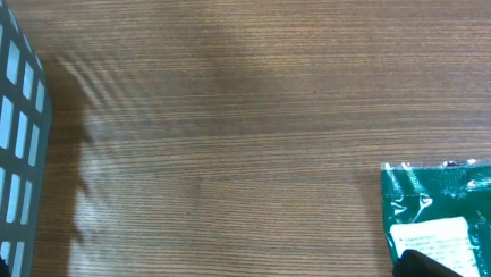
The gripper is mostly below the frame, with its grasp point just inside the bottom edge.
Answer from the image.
The separation between the fingertips and the package at (474, 223) measures 0.261 m.
